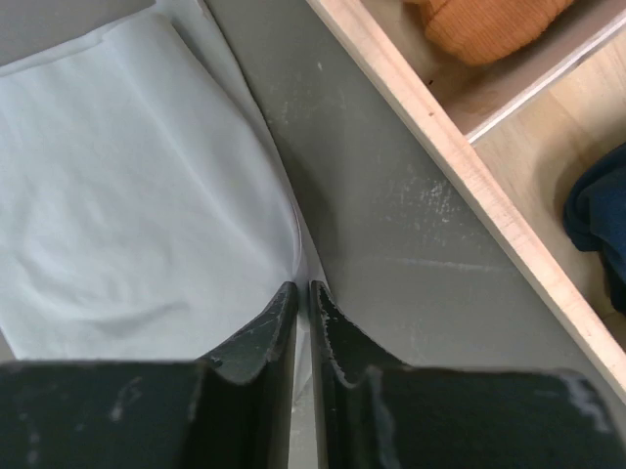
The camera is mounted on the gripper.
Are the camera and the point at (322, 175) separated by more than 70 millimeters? yes
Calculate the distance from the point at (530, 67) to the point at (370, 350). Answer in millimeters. 76
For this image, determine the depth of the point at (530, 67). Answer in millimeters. 90
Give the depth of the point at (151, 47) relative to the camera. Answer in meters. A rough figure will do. 0.13
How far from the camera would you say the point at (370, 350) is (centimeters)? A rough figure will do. 8
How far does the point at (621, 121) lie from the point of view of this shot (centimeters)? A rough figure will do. 12
